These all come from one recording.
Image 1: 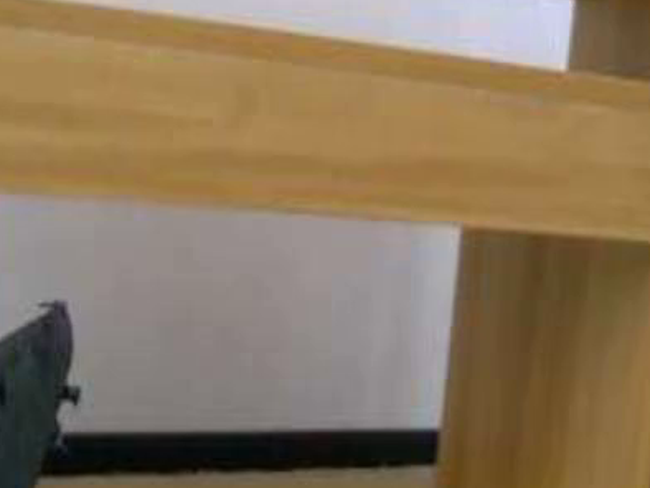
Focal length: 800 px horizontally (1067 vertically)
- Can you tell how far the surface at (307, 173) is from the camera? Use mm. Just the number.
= 543
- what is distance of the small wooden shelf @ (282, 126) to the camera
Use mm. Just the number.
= 535
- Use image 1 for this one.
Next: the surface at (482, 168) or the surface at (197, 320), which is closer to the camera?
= surface at (482, 168)
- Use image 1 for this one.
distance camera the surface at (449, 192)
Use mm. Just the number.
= 570
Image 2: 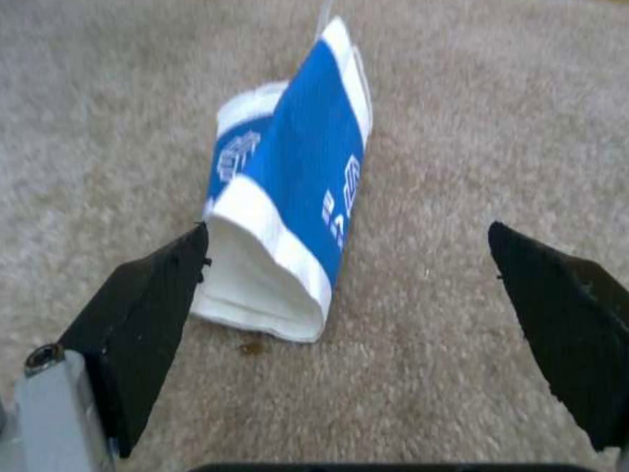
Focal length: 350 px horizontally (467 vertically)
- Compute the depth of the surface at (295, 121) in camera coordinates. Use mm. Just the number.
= 174
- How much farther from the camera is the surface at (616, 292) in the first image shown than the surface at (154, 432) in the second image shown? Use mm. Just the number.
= 522
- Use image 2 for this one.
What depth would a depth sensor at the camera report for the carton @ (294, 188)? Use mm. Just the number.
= 167
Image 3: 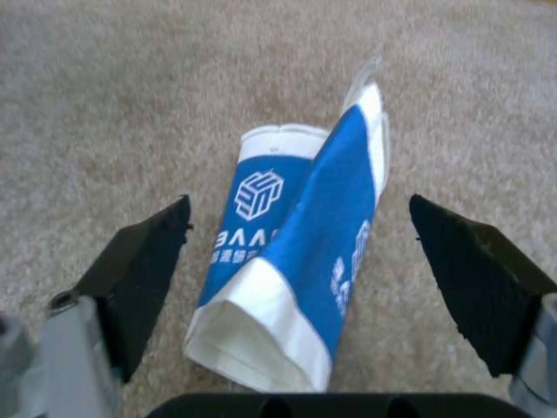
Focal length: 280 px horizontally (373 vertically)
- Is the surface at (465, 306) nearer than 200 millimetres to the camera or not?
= yep
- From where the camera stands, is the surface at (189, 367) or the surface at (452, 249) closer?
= surface at (452, 249)
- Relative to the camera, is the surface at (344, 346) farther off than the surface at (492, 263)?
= yep
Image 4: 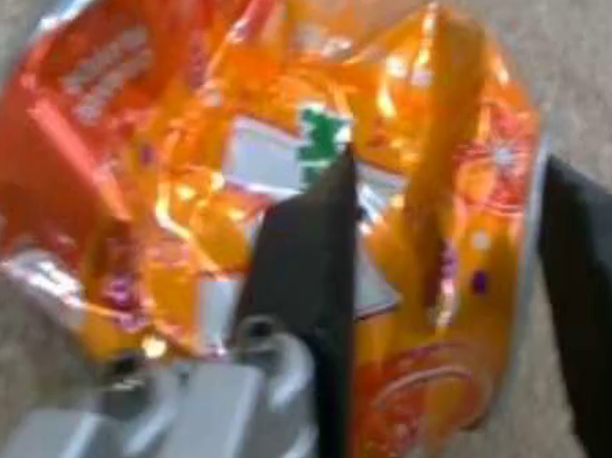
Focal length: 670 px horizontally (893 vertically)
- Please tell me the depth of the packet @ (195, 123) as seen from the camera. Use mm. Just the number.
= 153
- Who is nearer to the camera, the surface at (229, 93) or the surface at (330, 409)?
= surface at (330, 409)
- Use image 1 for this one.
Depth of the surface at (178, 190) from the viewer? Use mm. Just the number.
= 521
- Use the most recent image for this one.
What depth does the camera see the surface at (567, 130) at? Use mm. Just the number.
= 253
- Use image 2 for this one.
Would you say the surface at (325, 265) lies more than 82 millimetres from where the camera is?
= yep
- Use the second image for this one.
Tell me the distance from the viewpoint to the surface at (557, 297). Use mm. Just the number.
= 90
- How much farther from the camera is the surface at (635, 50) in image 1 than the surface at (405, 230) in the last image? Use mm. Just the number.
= 678
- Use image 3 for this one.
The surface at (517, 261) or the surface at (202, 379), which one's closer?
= surface at (517, 261)
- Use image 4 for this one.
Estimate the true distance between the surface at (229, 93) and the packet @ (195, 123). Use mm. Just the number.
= 10
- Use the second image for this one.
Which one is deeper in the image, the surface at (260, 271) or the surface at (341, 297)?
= surface at (341, 297)
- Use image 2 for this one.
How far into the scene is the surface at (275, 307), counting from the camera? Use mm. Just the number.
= 170
